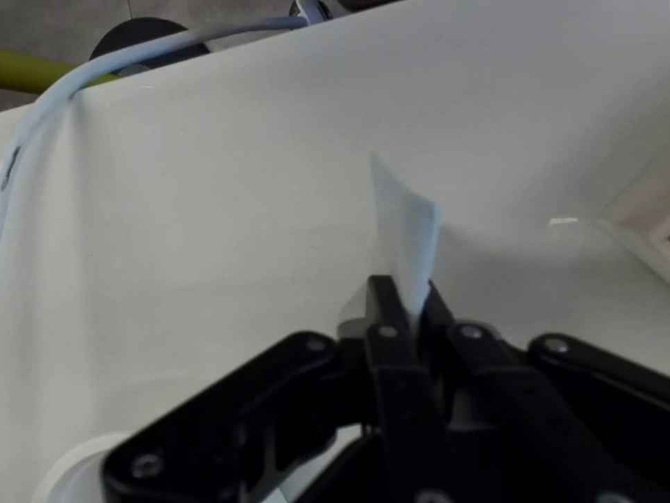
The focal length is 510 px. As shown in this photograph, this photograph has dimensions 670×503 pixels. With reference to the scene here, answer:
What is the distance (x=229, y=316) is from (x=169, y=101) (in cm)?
11.4

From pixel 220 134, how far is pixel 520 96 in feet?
0.45

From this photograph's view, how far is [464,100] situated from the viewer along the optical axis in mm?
225

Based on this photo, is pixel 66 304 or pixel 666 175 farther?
pixel 66 304

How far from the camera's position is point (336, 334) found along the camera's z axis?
0.25 m

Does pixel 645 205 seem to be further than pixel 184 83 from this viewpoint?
No

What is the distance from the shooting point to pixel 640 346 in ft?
0.74

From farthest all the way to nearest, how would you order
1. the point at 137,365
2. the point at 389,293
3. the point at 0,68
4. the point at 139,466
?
the point at 0,68
the point at 137,365
the point at 389,293
the point at 139,466

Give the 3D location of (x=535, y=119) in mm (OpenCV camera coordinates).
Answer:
(83, -55, 220)

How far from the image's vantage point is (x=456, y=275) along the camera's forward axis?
0.24 m

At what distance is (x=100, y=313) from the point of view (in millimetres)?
283

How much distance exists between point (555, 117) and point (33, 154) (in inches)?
10.51

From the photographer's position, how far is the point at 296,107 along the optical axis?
0.792ft

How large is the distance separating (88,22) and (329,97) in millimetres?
1190

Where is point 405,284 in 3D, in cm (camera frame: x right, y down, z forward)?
(2.2, 1.0, 16.2)

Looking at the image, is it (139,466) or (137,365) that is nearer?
(139,466)

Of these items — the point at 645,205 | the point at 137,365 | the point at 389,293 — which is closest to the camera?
the point at 389,293

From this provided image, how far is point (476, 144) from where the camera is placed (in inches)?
8.92

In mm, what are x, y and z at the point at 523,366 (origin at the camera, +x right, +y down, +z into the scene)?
(39, 24, 108)

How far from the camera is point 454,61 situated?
0.22 metres

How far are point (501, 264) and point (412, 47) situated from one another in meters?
0.10

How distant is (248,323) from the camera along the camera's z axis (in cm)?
26.4

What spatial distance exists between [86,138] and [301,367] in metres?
0.22
